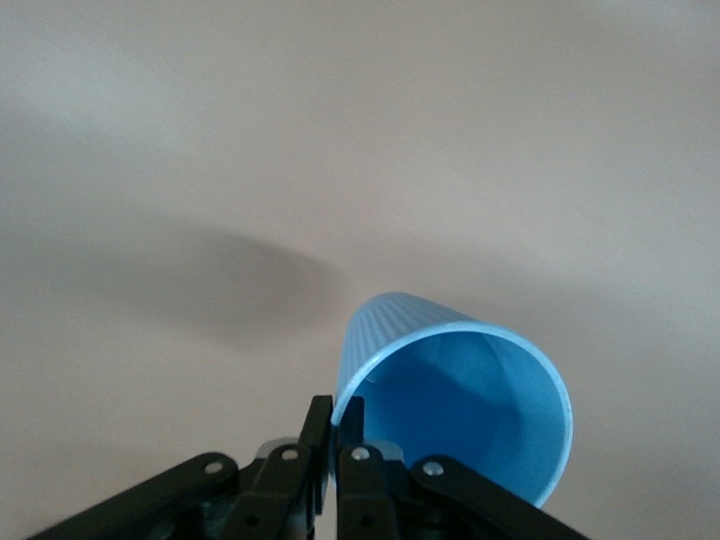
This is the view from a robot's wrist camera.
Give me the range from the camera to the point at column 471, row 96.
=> Somewhere near 31.5cm.
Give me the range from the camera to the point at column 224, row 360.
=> Somewhere near 32.8cm.
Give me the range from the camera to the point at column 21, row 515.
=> Somewhere near 32.9cm.
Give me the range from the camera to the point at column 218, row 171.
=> Somewhere near 30.2cm.
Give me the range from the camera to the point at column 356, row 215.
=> Somewhere near 32.1cm.
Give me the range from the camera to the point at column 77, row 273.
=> Somewhere near 30.2cm.
